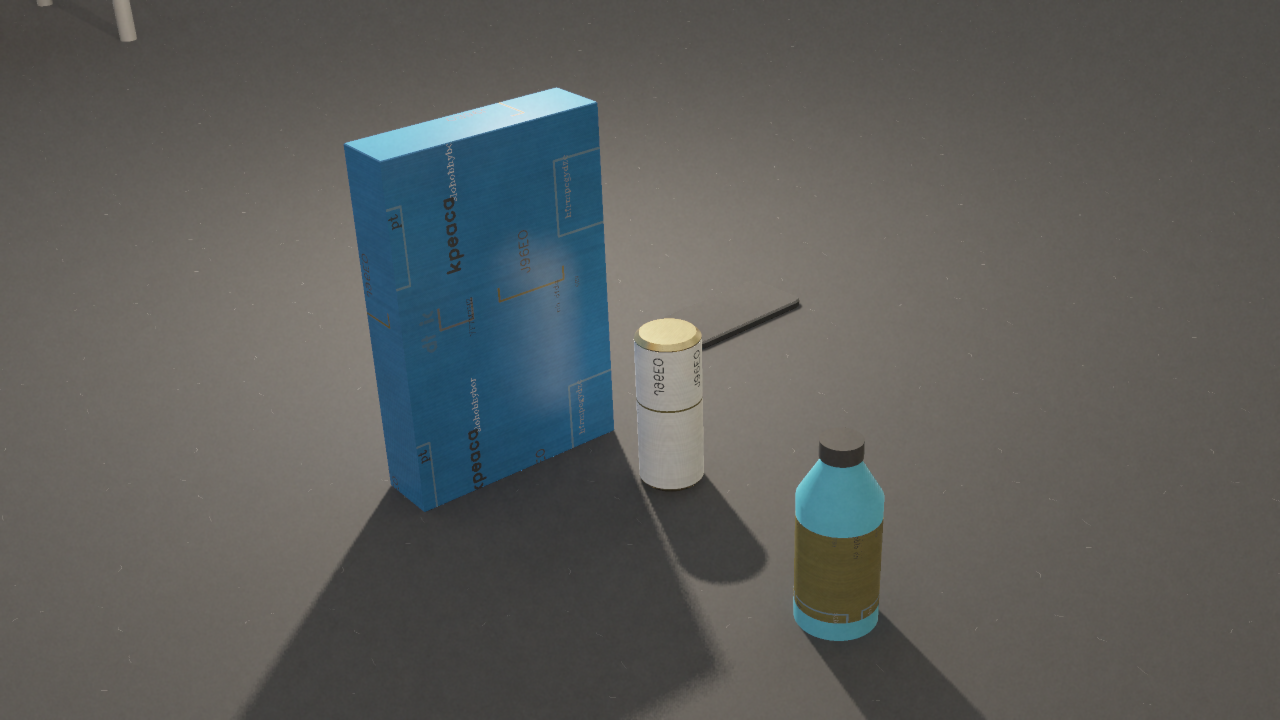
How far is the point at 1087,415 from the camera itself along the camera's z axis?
48.64 inches

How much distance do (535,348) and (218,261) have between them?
60.5 cm

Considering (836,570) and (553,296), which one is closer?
(836,570)

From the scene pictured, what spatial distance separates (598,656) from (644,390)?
229 millimetres

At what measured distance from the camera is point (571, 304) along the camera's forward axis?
1.159 metres

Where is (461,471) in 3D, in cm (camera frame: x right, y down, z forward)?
(-14.4, 9.0, 114.7)

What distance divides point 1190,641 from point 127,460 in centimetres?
86.2

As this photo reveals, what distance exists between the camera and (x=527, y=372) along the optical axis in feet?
3.788

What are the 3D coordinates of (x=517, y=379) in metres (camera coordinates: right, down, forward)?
(-0.099, 0.016, 1.150)

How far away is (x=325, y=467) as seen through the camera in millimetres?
1204

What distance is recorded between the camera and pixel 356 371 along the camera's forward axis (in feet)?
4.449

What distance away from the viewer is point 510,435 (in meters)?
1.167

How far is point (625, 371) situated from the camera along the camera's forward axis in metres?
1.337

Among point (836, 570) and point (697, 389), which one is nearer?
point (836, 570)

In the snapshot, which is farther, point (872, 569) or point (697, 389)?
point (697, 389)

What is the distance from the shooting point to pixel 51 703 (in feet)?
3.123

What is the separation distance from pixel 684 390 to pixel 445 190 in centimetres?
24.0
